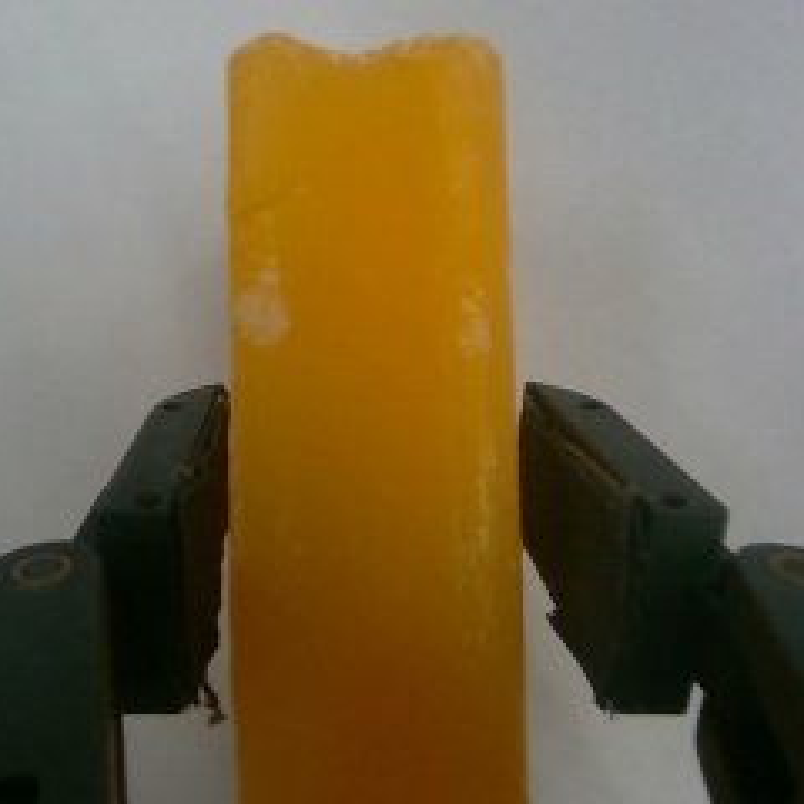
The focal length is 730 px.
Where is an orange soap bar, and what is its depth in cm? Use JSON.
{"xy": [376, 544], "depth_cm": 7.5}
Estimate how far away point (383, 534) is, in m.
0.075
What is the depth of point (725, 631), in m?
0.066
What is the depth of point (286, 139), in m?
0.076
